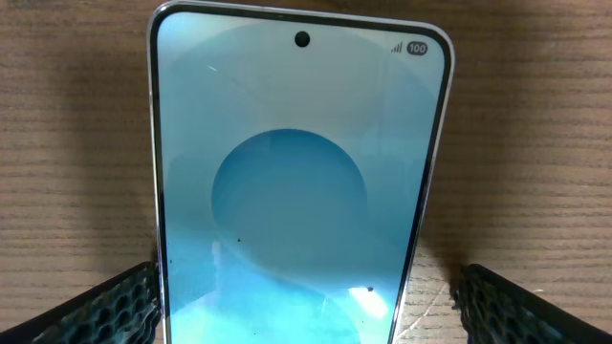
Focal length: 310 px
| the phone @ x=298, y=94 from gripper fingertips (inches) | 2.2 |
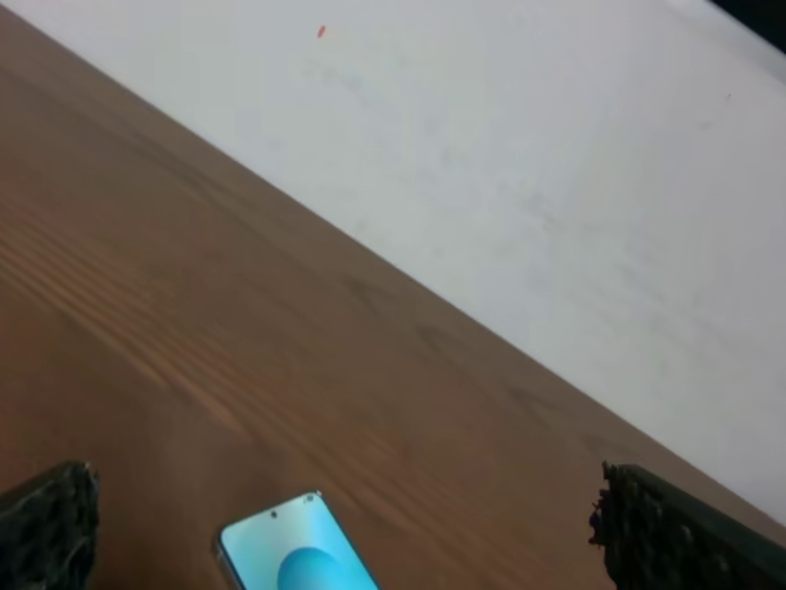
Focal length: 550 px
| the phone @ x=287, y=553 from gripper fingertips (inches) | 7.5 |
